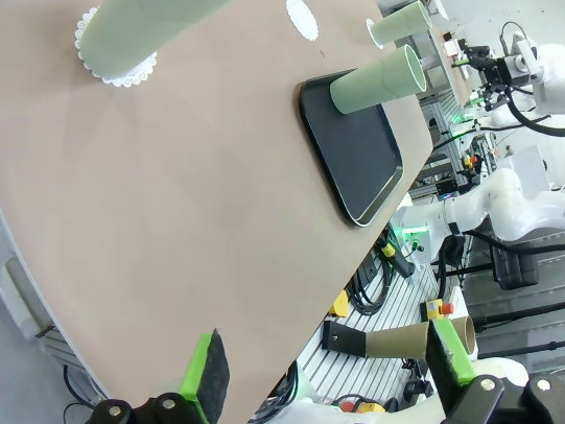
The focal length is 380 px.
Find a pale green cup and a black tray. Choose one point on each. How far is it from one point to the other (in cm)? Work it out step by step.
Pale green cup: pixel (396, 76), depth ~ 58.0 cm
Black tray: pixel (356, 147), depth ~ 70.6 cm
Offset across the image ~ 11.3 cm
Depth offset = 70.6 - 58.0 = 12.6 cm
Distance = sqrt(offset across the image**2 + depth offset**2) = sqrt(11.3**2 + 12.6**2) = 16.9 cm
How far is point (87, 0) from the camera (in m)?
0.283
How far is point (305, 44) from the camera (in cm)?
63.6
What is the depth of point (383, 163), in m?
0.799
